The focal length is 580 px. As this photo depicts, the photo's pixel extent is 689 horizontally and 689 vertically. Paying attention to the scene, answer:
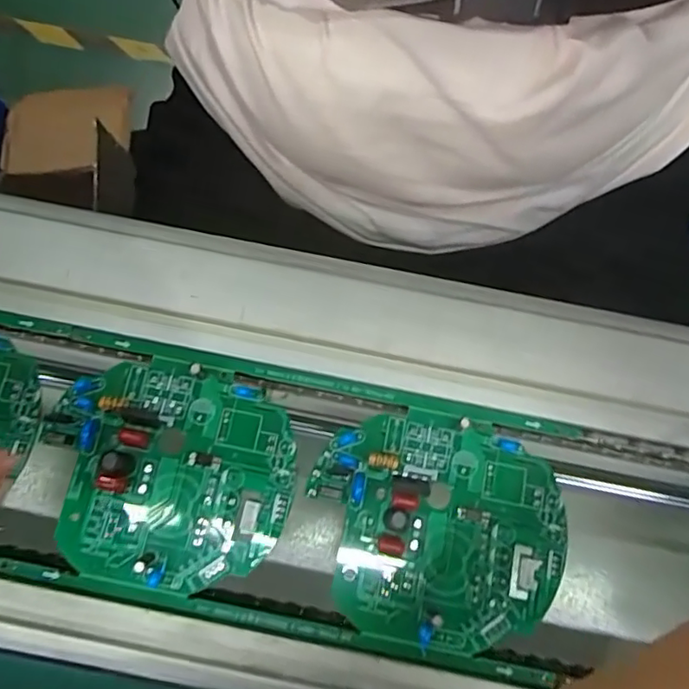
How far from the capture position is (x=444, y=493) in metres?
0.226

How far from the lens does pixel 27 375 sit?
0.233 metres

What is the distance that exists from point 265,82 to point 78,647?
269 millimetres

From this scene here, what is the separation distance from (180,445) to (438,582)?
4.40 inches

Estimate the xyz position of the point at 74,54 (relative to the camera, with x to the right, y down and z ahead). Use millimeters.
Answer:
(-525, -563, 1131)

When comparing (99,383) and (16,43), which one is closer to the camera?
(99,383)

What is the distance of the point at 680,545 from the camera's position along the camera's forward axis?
30.2 cm

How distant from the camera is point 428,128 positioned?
292 mm

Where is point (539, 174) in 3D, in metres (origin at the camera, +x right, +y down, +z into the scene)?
(0.109, -0.095, 0.323)

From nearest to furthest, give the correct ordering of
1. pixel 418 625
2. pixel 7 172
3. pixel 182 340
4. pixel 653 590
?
pixel 418 625 < pixel 182 340 < pixel 653 590 < pixel 7 172

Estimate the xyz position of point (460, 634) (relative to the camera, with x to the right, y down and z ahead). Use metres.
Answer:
(0.043, 0.106, 0.214)

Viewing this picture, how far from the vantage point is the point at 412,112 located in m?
0.289

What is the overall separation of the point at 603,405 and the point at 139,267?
193mm

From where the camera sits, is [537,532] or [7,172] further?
[7,172]

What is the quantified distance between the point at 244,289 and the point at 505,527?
138mm

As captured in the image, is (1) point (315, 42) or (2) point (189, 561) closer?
(2) point (189, 561)

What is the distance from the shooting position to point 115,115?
0.899 meters

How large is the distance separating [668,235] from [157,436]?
379 millimetres

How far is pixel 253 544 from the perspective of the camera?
21.8cm

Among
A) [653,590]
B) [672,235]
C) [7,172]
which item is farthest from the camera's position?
[7,172]

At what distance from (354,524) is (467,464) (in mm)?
50

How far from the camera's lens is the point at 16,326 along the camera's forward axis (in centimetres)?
23.7

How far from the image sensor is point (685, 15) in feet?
0.873
